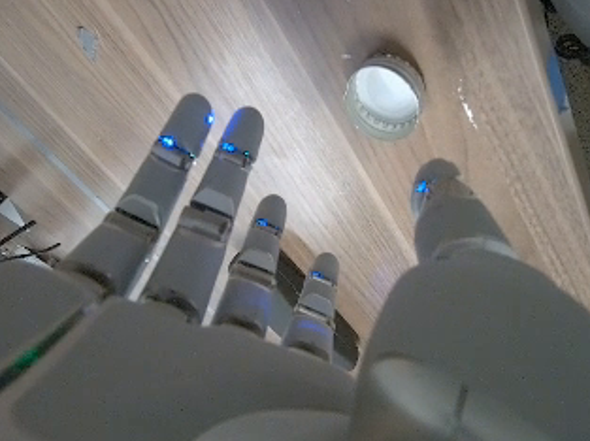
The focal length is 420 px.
3.4 in of clearance, enough for the bottle cap? -> yes
